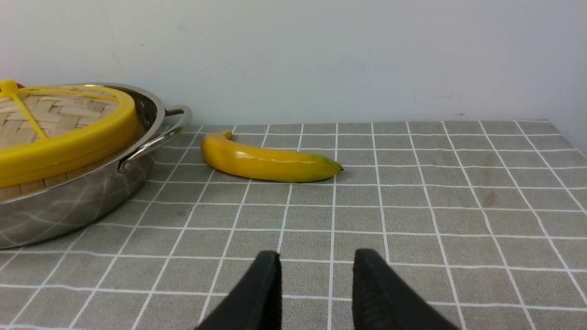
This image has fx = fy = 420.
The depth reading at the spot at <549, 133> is 54.5 cm.
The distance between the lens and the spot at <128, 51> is 56.3 cm.
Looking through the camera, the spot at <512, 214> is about 39.6 cm away.
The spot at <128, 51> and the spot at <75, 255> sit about 30.4 cm from each other.
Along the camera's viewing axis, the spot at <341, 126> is 59.0 cm out.
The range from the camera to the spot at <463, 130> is 56.2 cm.
